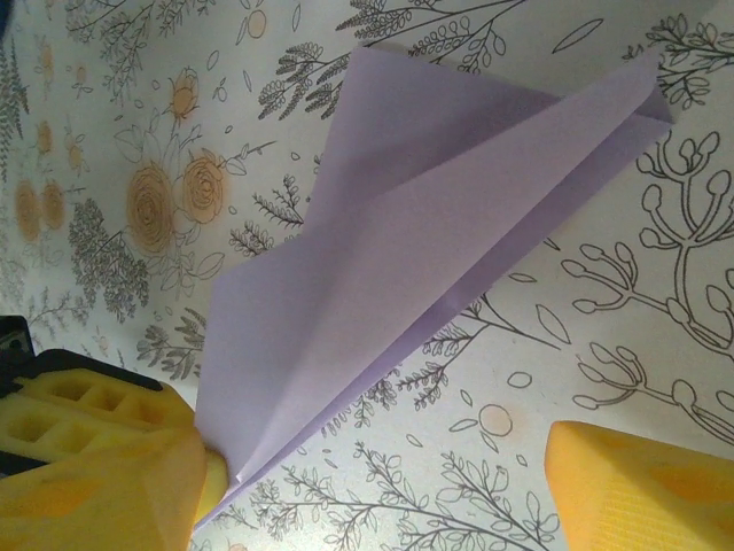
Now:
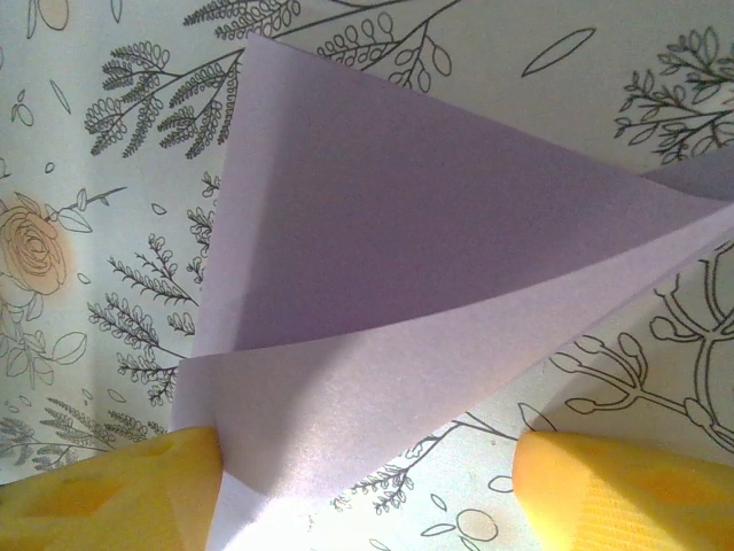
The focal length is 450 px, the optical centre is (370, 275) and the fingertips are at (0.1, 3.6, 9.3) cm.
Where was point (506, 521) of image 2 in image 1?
[520, 417]
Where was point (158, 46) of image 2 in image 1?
[317, 44]
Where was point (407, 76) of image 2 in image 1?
[475, 57]
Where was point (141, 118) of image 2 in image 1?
[296, 92]
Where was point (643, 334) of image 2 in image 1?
[634, 243]
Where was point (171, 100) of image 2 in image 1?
[318, 79]
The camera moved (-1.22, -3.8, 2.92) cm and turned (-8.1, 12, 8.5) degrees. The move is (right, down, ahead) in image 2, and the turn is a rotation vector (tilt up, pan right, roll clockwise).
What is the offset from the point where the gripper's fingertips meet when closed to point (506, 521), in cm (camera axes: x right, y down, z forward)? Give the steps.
Same point in image 1: (520, 417)
Lens distortion: small
With the camera's turn undone = (520, 417) rotated by (8.1, -12, -8.5) degrees = (431, 330)
Shift in y = 330 − 521 = -191 px
Pixels from centre = 330 − 275 = 55 px
Depth = (focal length × move down − pixels from centre × move ahead) ÷ shift = (450 × (-3.8) − 55 × 2.92) ÷ (-191) = (-1710 − 160.6) ÷ (-191) = -1870.6 ÷ (-191) = 9.8 cm
Right of the camera = (x − centre x) × depth ÷ focal length = (506 − 370) × 9.8 ÷ 450 = 3.0 cm
Down from the camera = (y − centre y) × depth ÷ focal length = (521 − 275) × 9.8 ÷ 450 = 5.4 cm
Offset = (right, down, depth) − fingertips = (3.0, 5.4, 9.8) − (0.1, 3.6, 9.3) = (2.9, 1.8, 0.5) cm
Between the fingers? no
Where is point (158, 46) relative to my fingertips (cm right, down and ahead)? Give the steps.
Same point in image 1: (317, 44)
Lens distortion: small
With the camera's turn undone = (317, 44) rotated by (8.1, -12, -8.5) degrees = (163, -41)
Shift in y = -41 − 46 = -87 px
Pixels from centre = -41 − 275 = -316 px
Depth = (focal length × move down − pixels from centre × move ahead) ÷ shift = (450 × (-3.8) − (-316) × 2.92) ÷ (-87) = (-1710 − (-922.72)) ÷ (-87) = -787.28 ÷ (-87) = 9.0 cm
Right of the camera = (x − centre x) × depth ÷ focal length = (158 − 370) × 9.0 ÷ 450 = -4.2 cm
Down from the camera = (y − centre y) × depth ÷ focal length = (46 − 275) × 9.0 ÷ 450 = -4.6 cm
Offset = (right, down, depth) − fingertips = (-4.2, -4.6, 9.0) − (0.1, 3.6, 9.3) = (-4.3, -8.2, -0.3) cm
Between the fingers? no
